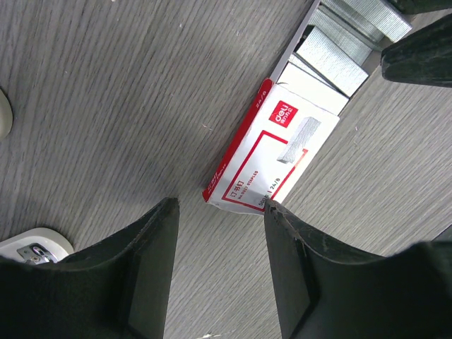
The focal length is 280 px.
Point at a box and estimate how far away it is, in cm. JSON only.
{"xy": [283, 131], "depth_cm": 12.8}
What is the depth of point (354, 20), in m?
0.116
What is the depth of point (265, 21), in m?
0.114
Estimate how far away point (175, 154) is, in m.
0.139
